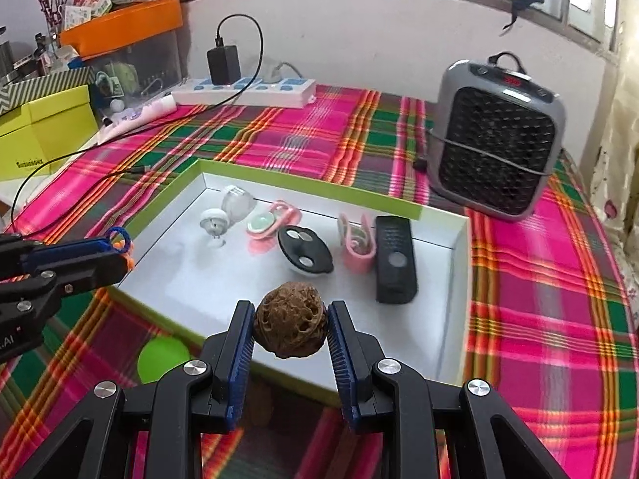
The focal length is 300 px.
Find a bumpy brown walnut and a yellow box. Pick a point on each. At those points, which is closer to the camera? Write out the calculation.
Bumpy brown walnut: pixel (291, 319), depth ≈ 10.2 cm
Yellow box: pixel (51, 127), depth ≈ 35.1 cm
Comparison: 10.2 < 35.1
Closer to the camera: bumpy brown walnut
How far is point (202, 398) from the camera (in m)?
0.07
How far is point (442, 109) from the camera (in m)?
0.21
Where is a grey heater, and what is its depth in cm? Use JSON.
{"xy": [495, 136], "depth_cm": 18.8}
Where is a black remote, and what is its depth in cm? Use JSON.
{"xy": [397, 280], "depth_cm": 17.8}
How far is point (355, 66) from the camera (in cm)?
50.4
